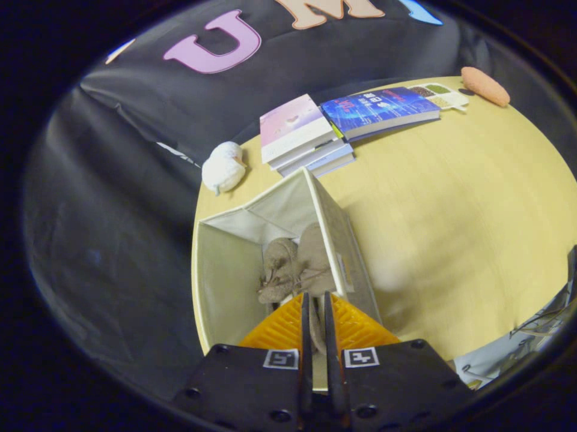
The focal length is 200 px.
What is the distance between the camera and the open storage box at column 227, row 270? 290 millimeters
What is the distance between the camera and the spot at column 369, row 274? 275 millimeters
What is the distance between the camera and the spot at column 338, row 201? 366 millimeters
What is the distance between the camera and the spot at column 403, row 252? 261 millimeters
What is the distance between the camera and the spot at column 476, row 250? 194 millimeters
What is the distance between the camera and the spot at column 412, row 351? 51 millimeters
